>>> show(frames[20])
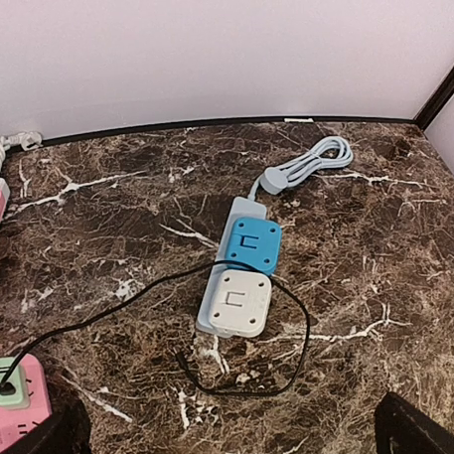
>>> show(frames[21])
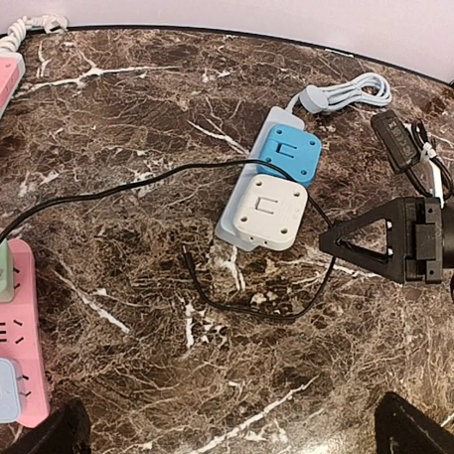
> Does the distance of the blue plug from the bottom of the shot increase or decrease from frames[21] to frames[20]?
decrease
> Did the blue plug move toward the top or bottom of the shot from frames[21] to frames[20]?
bottom
